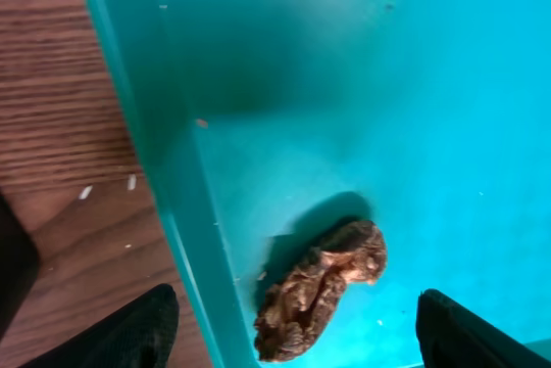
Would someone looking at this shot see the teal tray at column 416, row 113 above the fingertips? Yes.
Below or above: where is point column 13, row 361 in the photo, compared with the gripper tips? Point column 13, row 361 appears below the gripper tips in the photo.
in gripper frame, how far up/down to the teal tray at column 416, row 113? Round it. Move the gripper 0.04 metres up.
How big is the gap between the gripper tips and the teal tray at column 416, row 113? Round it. It's 0.08 metres.
